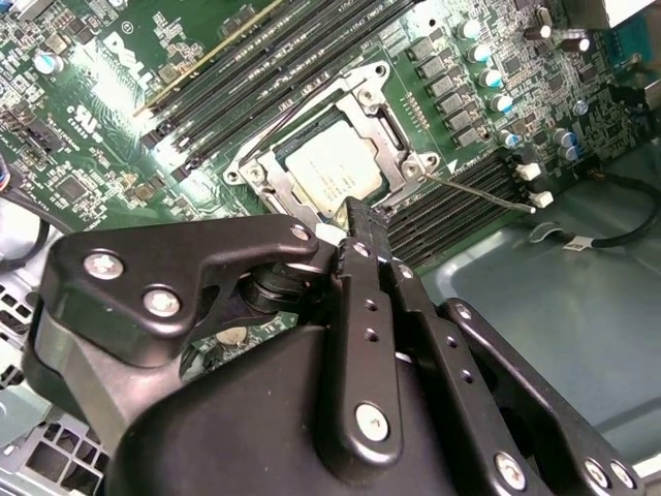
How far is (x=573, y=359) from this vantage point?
17.0cm

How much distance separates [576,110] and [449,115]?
7.0cm

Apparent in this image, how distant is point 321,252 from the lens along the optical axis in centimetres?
12.2

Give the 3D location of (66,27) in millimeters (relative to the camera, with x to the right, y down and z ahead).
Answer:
(-119, -99, 184)

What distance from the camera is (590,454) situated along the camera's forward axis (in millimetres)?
82

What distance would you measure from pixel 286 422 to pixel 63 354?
0.137 ft

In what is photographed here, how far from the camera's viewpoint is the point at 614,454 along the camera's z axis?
0.086 metres

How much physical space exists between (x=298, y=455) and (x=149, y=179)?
0.193 m

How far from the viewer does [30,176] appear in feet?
0.697

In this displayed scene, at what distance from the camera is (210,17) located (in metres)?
0.186

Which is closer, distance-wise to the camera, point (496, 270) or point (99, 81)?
point (99, 81)

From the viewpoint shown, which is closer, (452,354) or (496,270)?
(452,354)

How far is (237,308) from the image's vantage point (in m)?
0.112

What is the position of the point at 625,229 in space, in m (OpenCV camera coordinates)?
(0.145, -0.008, 0.198)

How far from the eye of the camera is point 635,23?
192 mm

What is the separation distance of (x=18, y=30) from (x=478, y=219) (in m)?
0.251

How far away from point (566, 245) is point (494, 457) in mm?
182

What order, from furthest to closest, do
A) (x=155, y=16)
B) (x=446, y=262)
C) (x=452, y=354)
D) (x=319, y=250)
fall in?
(x=446, y=262), (x=155, y=16), (x=319, y=250), (x=452, y=354)

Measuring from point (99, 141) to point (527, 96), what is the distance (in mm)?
224

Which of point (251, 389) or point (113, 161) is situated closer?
point (251, 389)

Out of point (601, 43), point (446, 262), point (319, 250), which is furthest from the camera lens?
point (446, 262)

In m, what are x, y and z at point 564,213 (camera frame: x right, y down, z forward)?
(0.134, -0.019, 0.231)

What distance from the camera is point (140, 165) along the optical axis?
0.215 m
